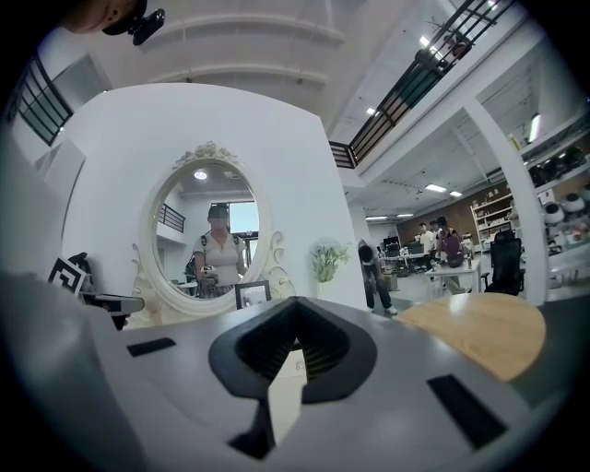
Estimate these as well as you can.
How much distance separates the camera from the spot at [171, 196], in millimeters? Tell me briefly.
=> In camera coordinates, the spot at [171, 196] has a depth of 486 mm.
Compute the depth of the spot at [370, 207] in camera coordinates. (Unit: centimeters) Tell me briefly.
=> The distance from the camera to the spot at [370, 207] is 444.7 cm.
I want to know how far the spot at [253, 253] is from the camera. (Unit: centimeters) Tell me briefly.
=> Seen from the camera, the spot at [253, 253] lies at a depth of 50.9 cm.
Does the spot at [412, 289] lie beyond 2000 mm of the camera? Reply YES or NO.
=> YES
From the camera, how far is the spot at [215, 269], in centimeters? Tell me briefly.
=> Measured from the camera, the spot at [215, 269] is 47.4 cm away.
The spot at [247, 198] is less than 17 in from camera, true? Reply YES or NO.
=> NO
